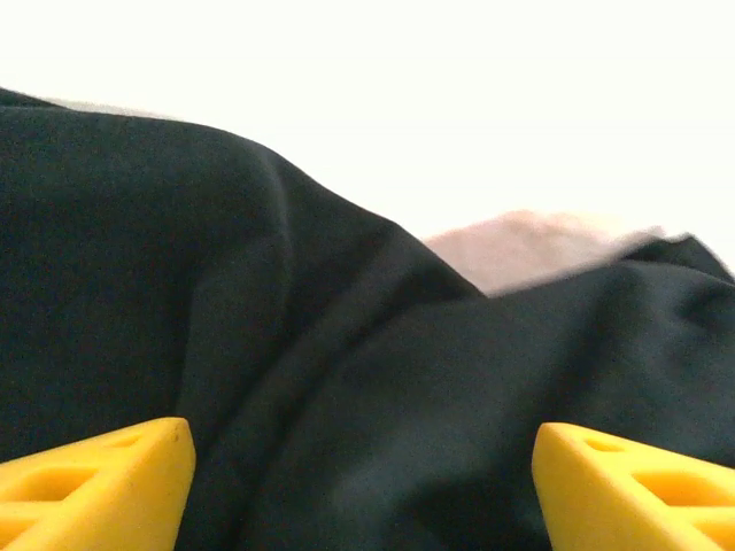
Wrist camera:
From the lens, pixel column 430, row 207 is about 7.4 inches away.
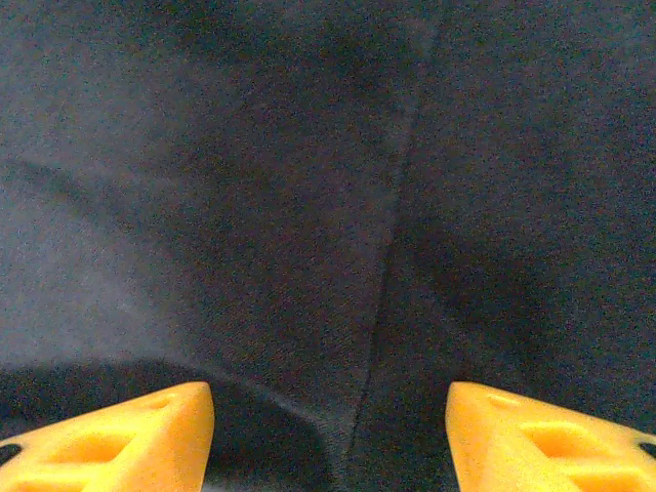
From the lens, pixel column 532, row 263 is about 3.8 inches away.
